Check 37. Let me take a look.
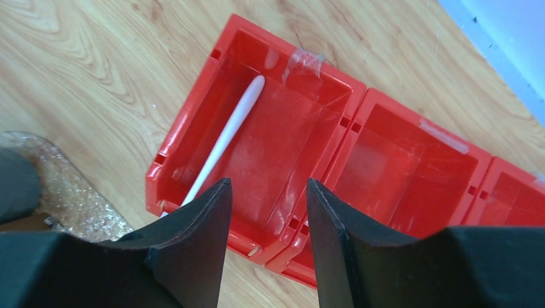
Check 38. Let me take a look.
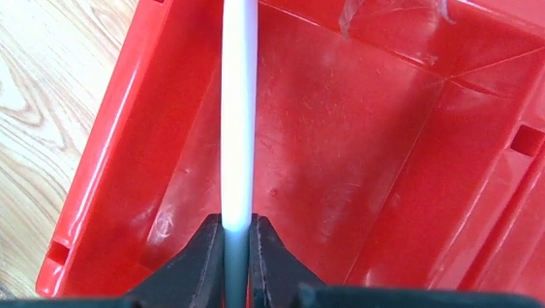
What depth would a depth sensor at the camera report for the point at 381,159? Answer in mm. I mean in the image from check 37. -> ~297mm
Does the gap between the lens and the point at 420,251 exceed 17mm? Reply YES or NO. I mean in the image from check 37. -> YES
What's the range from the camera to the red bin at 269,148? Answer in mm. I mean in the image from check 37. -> ~288mm
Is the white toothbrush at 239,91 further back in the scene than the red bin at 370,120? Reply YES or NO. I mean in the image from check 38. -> NO
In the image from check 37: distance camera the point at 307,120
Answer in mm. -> ~291mm
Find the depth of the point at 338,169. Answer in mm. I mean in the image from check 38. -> ~199mm
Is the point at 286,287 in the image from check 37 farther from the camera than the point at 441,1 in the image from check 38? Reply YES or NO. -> YES
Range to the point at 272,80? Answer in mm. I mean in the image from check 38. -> ~197mm
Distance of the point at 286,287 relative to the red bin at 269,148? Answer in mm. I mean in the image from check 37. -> ~149mm
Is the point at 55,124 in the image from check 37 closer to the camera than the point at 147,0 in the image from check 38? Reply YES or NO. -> NO
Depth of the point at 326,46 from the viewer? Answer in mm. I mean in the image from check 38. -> ~194mm
